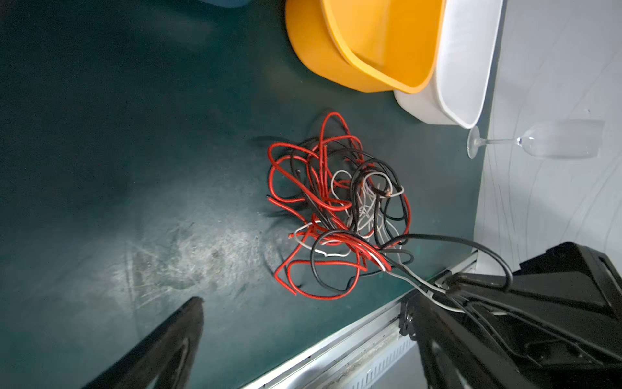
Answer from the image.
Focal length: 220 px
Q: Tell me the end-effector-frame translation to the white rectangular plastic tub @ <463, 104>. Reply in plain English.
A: In the end effector's own frame, reaching the white rectangular plastic tub @ <463, 104> takes a move of 24.7 centimetres to the right, 4.4 centimetres up and 30.1 centimetres forward.
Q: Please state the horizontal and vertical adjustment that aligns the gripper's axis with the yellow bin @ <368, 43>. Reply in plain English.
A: The alignment correction needed for the yellow bin @ <368, 43> in the gripper's own frame is 7.0 centimetres to the right and 11.4 centimetres up.
